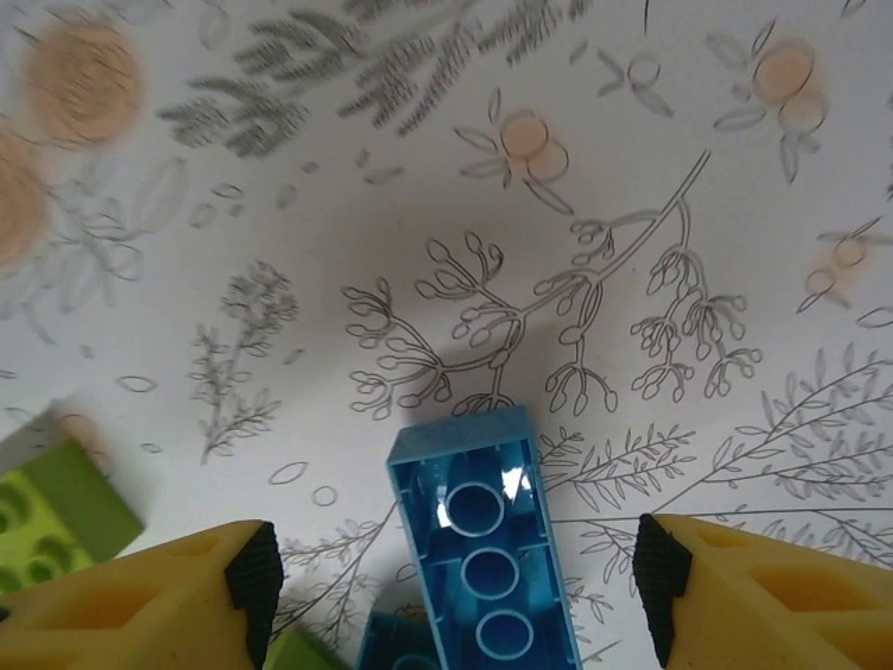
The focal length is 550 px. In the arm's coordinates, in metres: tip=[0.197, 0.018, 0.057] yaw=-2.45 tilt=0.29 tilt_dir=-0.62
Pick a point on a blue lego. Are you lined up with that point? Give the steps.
Blue lego: pixel (466, 480)
Where the gripper would land: (464, 481)
Error right in the picture ≈ 0.001 m
Error up in the picture ≈ 0.001 m
Picture right, in the arm's axes = (cos(yaw), sin(yaw)) = (cos(-2.45), sin(-2.45)) = (-0.770, -0.638)
Picture up, in the arm's axes = (-sin(yaw), cos(yaw)) = (0.638, -0.770)
Move = error right · picture right + error up · picture up = 0.001 · (-0.770, -0.638) + 0.001 · (0.638, -0.770) = (0.000, -0.001) m
Target = tip + move = (0.197, 0.018) + (0.000, -0.001) = (0.197, 0.017) m
Length of the move = √(0.000² + (-0.001)²) = 0.001 m
Lined up (within 0.02 m)? 0.001 < 0.02, so yes
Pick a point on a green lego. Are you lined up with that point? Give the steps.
Green lego: pixel (66, 522)
Where the gripper would land: (464, 481)
Error right in the picture ≈ -0.096 m
Error up in the picture ≈ -0.013 m
Picture right, in the arm's axes = (cos(yaw), sin(yaw)) = (cos(-2.45), sin(-2.45)) = (-0.770, -0.638)
Picture up, in the arm's axes = (-sin(yaw), cos(yaw)) = (0.638, -0.770)
Move = error right · picture right + error up · picture up = -0.096 · (-0.770, -0.638) + (-0.013) · (0.638, -0.770) = (0.066, 0.071) m
Target = tip + move = (0.197, 0.018) + (0.066, 0.071) = (0.263, 0.089) m
Length of the move = √(0.066² + 0.071²) = 0.097 m
Lined up (within 0.02 m)? 0.097 ≥ 0.02, so no
